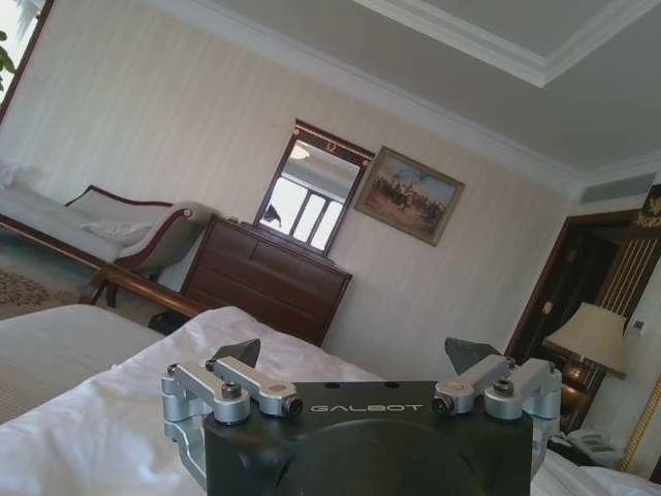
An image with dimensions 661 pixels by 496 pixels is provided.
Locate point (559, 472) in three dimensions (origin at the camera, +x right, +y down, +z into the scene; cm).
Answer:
(70.6, 68.5, 125.1)

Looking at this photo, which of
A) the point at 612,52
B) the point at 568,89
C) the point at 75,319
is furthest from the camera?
the point at 568,89

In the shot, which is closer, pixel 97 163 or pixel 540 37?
pixel 540 37

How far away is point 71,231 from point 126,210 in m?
0.66

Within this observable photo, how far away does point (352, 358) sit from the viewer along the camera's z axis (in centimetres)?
361.6

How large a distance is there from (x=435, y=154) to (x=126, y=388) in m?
3.31

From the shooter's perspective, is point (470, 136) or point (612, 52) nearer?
point (612, 52)

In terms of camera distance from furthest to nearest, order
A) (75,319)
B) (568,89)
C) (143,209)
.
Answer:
(143,209) → (568,89) → (75,319)

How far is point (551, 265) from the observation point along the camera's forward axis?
3.49m

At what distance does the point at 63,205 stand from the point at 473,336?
376.8cm

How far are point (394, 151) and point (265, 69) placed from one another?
132.6 cm

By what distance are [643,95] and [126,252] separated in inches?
132.74

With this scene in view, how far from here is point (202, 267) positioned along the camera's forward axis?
310.1cm

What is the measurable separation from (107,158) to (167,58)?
3.336ft

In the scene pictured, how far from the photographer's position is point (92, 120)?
351.8cm

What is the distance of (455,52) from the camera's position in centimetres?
264.5

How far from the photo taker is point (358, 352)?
3.62 meters

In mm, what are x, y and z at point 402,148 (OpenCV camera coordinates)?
(621, -916, 3586)

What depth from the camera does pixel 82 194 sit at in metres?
3.50

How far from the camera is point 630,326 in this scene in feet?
7.85

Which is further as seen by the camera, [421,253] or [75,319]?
[421,253]

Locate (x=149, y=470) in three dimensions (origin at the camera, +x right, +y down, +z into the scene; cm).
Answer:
(-26.4, 31.6, 58.4)

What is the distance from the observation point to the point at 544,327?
343.7 centimetres
